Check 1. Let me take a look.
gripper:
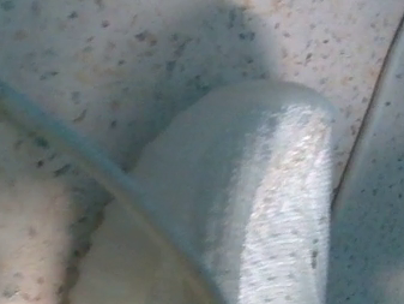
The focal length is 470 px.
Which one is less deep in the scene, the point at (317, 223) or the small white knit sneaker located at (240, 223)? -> It looks like the small white knit sneaker located at (240, 223) is nearer.
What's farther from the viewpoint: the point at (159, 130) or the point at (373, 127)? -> My answer is the point at (373, 127).
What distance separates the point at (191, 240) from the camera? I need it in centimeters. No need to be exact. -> I'd estimate 10 cm.
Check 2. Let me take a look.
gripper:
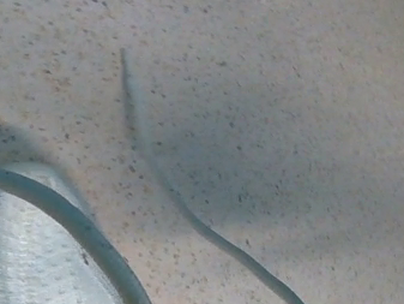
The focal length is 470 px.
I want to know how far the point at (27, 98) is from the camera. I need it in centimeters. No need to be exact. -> About 23 cm.
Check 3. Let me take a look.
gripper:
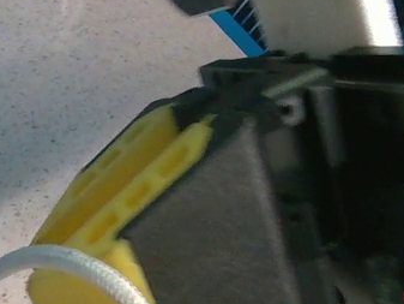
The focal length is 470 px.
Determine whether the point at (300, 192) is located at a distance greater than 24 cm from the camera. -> No.
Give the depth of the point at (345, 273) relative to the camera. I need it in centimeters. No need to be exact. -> About 13 cm from the camera.
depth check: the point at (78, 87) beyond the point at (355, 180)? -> Yes.
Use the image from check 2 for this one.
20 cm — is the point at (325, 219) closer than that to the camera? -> No.
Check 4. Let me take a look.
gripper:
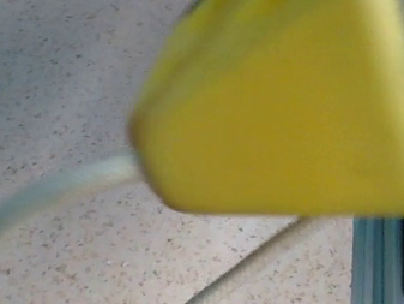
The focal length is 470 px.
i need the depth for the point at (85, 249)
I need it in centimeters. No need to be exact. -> It's 27 cm away.
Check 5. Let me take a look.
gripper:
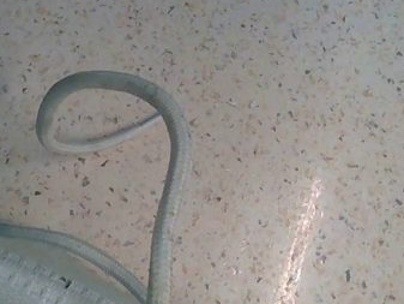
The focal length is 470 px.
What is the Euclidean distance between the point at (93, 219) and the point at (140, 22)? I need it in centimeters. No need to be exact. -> Roughly 10 cm.
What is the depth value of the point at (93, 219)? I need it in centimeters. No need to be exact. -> Approximately 20 cm.
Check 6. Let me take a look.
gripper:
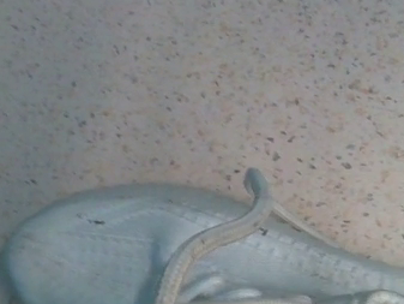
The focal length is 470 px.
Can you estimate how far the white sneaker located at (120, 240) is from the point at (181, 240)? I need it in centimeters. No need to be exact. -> Estimated: 3 cm.
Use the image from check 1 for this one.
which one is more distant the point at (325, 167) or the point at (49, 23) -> The point at (325, 167) is the more distant one.
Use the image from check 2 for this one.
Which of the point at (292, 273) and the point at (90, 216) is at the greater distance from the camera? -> My answer is the point at (292, 273).
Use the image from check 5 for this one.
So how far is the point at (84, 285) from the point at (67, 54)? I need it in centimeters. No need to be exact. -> Estimated: 11 cm.
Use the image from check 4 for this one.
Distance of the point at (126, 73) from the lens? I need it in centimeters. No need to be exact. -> Roughly 36 cm from the viewpoint.
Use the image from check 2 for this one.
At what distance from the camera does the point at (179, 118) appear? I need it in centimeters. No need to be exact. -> Approximately 30 cm.
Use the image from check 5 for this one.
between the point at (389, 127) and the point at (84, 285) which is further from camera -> The point at (389, 127), it's more distant.
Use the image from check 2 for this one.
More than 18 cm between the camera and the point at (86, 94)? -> Yes.
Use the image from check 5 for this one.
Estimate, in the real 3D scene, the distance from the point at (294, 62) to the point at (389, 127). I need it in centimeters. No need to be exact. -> It comes to 6 cm.
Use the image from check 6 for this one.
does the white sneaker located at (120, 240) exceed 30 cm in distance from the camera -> No.
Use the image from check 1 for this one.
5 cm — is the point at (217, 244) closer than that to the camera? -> No.
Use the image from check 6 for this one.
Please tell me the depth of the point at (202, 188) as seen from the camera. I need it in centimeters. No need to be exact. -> Maybe 25 cm.
